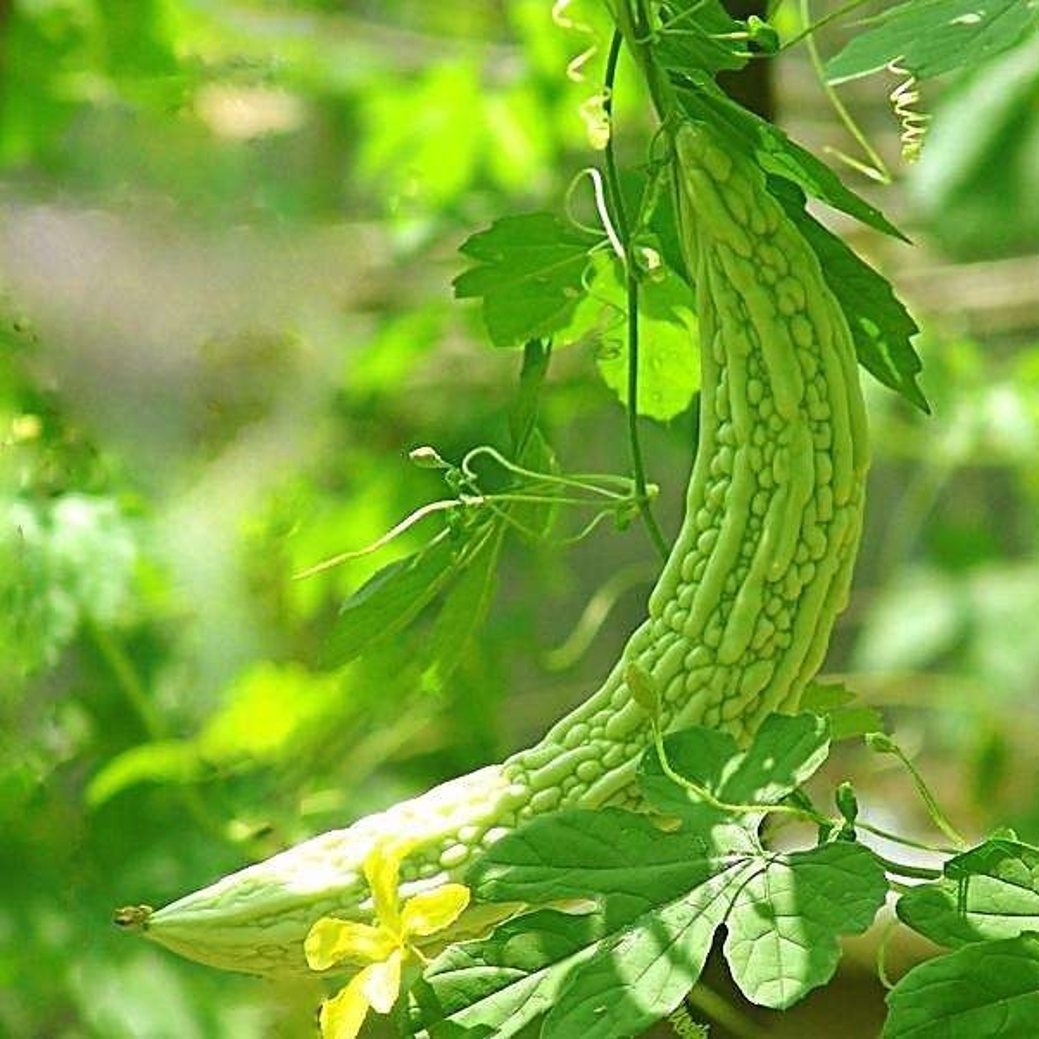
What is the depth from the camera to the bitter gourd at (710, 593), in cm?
165.8
